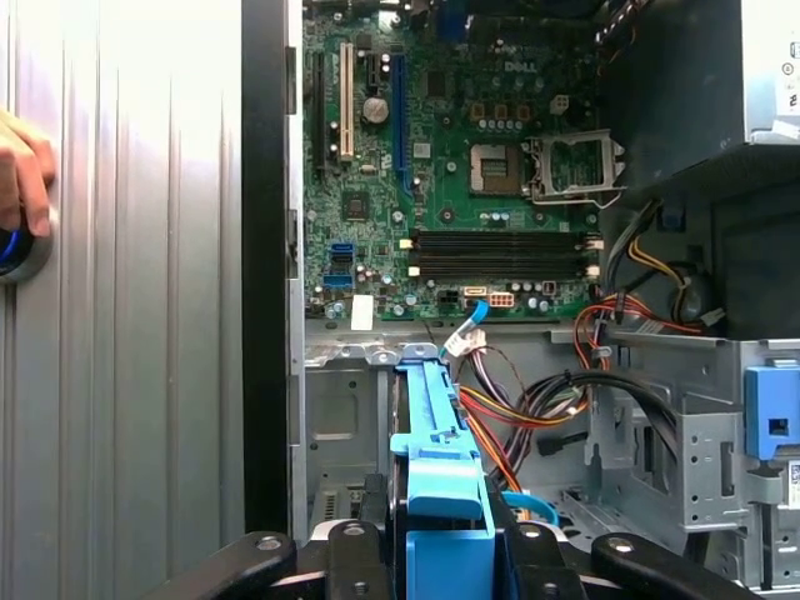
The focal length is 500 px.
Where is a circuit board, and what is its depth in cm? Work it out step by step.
Pixel: (423, 224)
Edges: (450, 35), (450, 316)
Apparent span = 316 - 35 = 281 px
True span ≈ 22.2 cm
Distance = focal length · true span / apparent span = 500 · 22.2 / 281 = 39.5 cm
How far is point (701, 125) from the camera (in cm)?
29.2
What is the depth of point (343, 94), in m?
0.371
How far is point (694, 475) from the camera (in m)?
0.251
